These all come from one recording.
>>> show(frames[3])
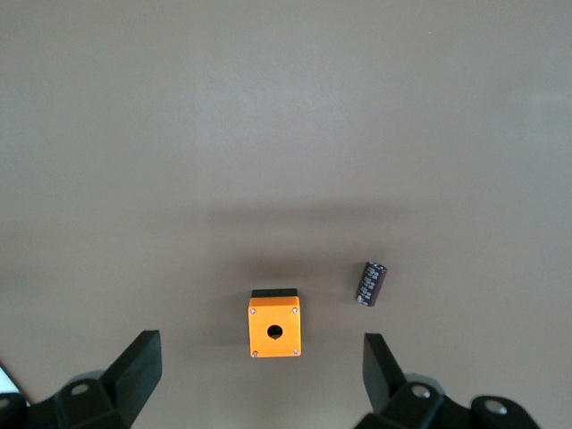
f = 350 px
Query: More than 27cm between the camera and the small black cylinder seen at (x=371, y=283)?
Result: Yep.
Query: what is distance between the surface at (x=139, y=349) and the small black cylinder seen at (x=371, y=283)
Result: 42cm.
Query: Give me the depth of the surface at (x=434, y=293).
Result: 54cm.
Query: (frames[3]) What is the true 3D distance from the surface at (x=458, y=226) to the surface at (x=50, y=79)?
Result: 62cm.
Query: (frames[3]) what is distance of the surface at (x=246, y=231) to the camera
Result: 52cm.
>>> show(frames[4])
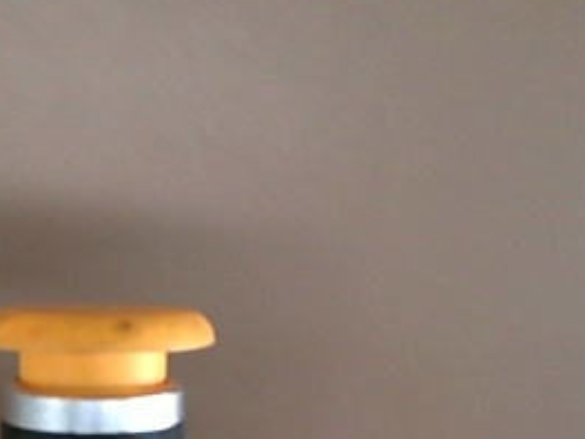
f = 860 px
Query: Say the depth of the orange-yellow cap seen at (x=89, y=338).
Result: 13cm.
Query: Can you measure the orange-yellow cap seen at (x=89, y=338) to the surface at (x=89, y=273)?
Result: 23cm.
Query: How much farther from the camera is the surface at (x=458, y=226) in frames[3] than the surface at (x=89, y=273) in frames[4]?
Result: 17cm.
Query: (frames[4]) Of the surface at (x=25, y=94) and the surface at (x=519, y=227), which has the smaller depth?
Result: The surface at (x=25, y=94).
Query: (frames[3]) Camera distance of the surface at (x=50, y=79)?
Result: 47cm.
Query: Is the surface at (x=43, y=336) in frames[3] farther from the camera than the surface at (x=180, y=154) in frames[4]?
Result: Yep.
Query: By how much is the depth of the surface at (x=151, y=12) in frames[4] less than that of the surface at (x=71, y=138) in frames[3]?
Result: 14cm.
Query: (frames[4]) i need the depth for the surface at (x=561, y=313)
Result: 41cm.
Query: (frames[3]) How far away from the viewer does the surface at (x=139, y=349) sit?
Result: 13cm.
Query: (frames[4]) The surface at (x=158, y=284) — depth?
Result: 36cm.
